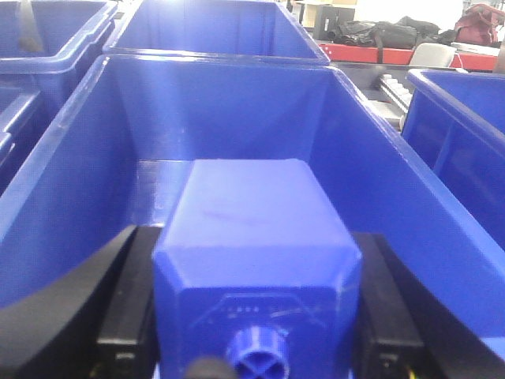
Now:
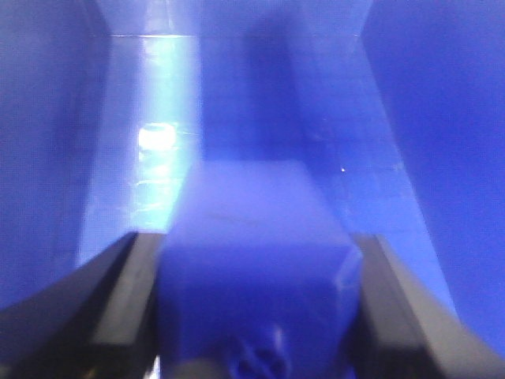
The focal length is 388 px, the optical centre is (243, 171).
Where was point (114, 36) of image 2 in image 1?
[140, 160]
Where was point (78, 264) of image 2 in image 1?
hidden
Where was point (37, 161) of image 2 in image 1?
[90, 216]
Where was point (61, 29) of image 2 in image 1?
[111, 149]
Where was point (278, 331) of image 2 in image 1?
moved
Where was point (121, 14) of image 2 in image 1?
[148, 146]
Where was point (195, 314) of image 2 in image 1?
moved
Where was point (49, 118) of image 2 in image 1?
[99, 196]
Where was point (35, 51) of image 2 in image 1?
[99, 155]
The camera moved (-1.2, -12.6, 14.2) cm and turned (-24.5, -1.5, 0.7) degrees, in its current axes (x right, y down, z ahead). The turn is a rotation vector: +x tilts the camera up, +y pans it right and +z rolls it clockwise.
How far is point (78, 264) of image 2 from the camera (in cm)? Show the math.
In image 1: hidden, so can't triangulate
Estimated depth ≈ 29.6 cm
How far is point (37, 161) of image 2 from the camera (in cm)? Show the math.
In image 1: (90, 216)
Lens distortion: small
Corrected for the turn = (90, 216) rotated by (24.5, 1.5, -0.7) degrees = (95, 48)
Parallax in y = 48 - 161 = -113 px
Pixels from centre = 48 - 171 = -123 px
Depth = (focal length * move down - pixels from centre * move ahead) / parallax = (388 * (-12.6) - (-123) * 14.2) / (-113) = (-4888.8 - (-1746.6)) / (-113) = -3142.2 / (-113) = 27.8 cm
